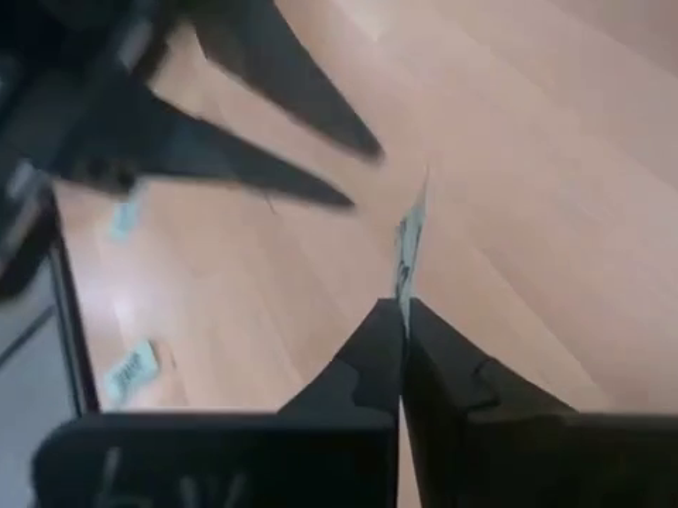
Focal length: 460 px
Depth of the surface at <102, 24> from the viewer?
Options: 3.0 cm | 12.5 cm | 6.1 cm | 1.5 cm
12.5 cm
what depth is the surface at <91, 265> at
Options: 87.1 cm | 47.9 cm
47.9 cm
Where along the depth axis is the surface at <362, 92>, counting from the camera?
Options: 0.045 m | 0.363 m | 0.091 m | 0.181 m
0.363 m
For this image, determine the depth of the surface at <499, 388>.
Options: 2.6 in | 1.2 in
2.6 in
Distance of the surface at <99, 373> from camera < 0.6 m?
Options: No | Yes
Yes
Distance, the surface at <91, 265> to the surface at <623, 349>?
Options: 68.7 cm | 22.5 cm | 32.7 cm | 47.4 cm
47.4 cm
